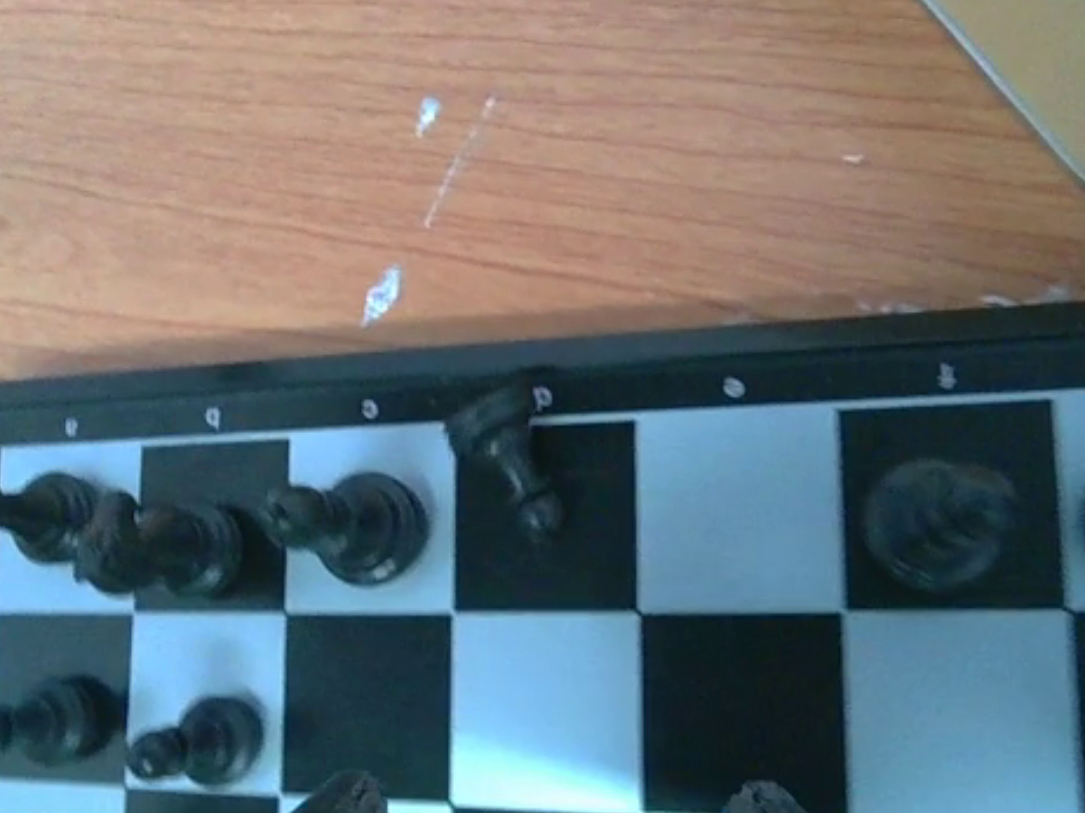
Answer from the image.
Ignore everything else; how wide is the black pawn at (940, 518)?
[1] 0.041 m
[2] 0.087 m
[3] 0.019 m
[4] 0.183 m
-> [3]
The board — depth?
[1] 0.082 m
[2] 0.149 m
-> [2]
